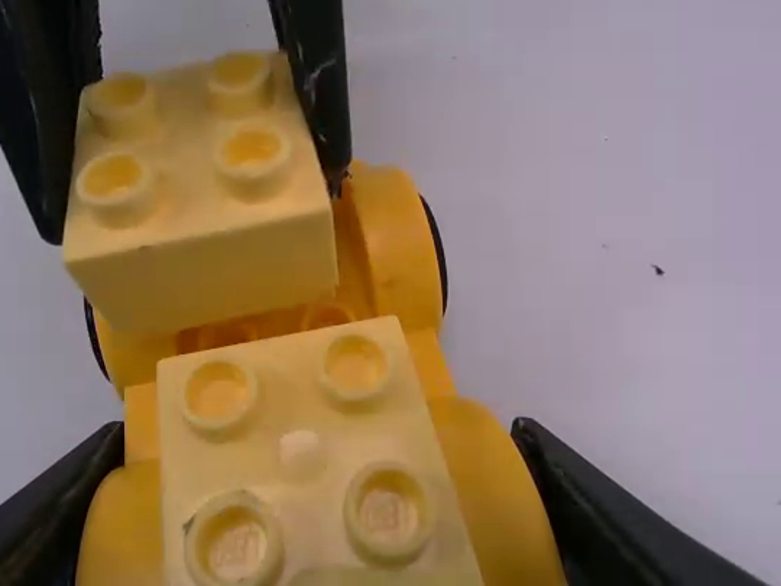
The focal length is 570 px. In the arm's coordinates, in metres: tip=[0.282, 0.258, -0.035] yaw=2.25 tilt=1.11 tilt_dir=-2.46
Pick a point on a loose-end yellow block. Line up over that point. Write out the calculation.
Loose-end yellow block: pixel (194, 203)
Where the gripper would land: (324, 453)
Error right in the picture ≈ -0.015 m
Error up in the picture ≈ 0.015 m
Picture right, in the arm's axes = (cos(yaw), sin(yaw)) = (cos(2.25), sin(2.25)) = (-0.628, 0.778)
Picture up, in the arm's axes = (-sin(yaw), cos(yaw)) = (-0.778, -0.628)
Move = error right × picture right + error up × picture up = -0.015 × (-0.628, 0.778) + 0.015 × (-0.778, -0.628) = (-0.002, -0.021) m
New position = tip + move = (0.282, 0.258) + (-0.002, -0.021) = (0.280, 0.237) m
Distance to move = √((-0.002)² + (-0.021)²) = 0.021 m
Already lined up (within 0.02 m)? 0.021 ≥ 0.02, so no
